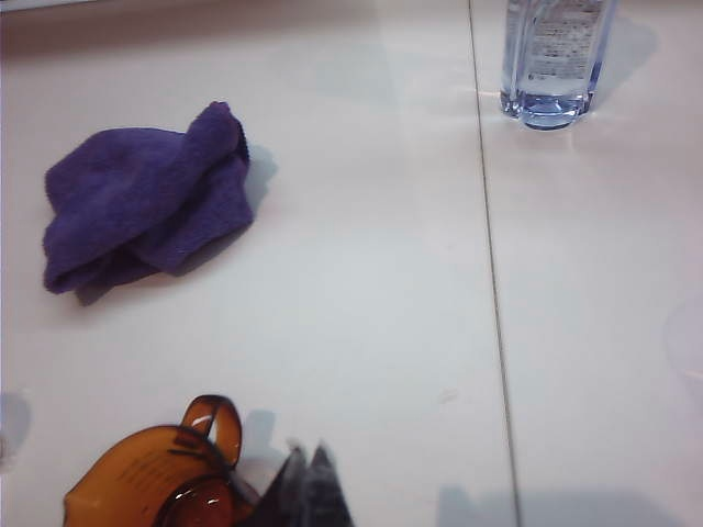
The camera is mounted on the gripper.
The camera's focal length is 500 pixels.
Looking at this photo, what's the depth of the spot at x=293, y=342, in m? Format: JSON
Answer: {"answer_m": 0.27}
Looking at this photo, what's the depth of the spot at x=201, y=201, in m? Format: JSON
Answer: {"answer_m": 0.30}
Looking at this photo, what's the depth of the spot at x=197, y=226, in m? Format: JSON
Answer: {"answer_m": 0.30}
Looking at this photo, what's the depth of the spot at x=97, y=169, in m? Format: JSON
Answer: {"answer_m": 0.33}
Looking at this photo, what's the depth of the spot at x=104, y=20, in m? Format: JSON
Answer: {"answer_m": 0.53}
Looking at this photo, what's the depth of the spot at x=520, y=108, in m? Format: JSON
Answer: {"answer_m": 0.34}
